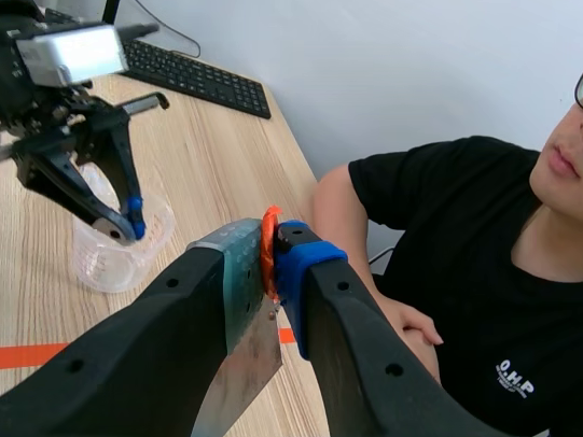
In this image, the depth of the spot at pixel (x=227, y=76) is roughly 89.5 centimeters.
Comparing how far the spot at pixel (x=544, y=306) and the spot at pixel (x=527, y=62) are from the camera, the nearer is the spot at pixel (x=544, y=306).
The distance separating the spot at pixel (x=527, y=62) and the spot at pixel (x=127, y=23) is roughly 89.3 centimeters.
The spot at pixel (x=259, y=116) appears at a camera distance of 88.0 centimeters.
